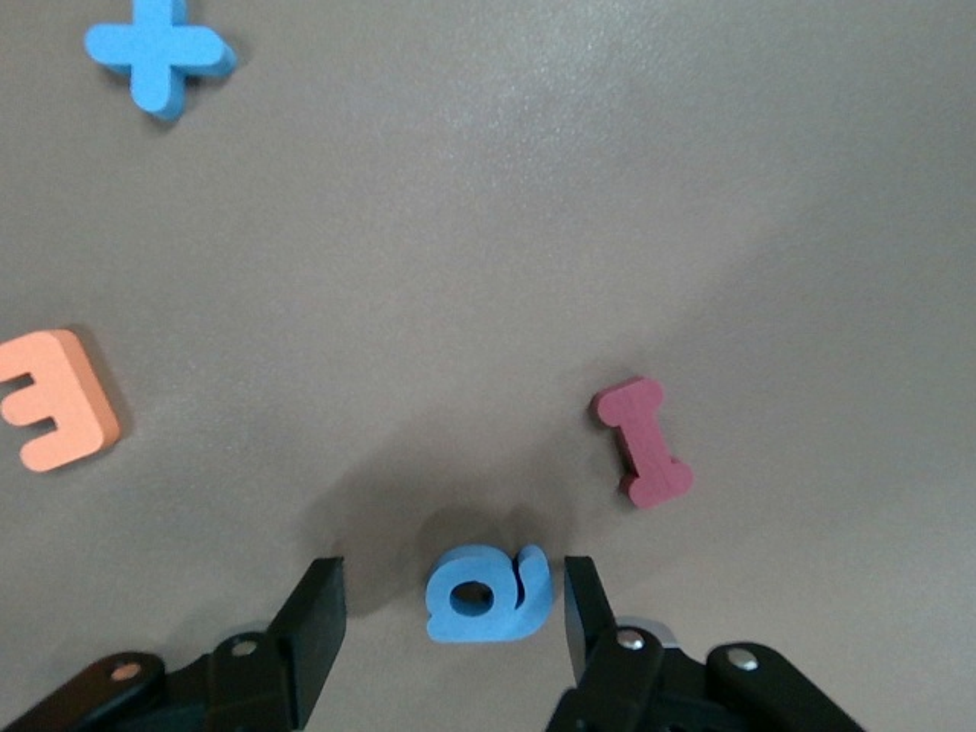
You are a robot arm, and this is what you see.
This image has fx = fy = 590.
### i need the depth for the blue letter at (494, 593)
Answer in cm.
15.0 centimetres or so.

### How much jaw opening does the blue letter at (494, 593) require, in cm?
Best guess: 3.3 centimetres.

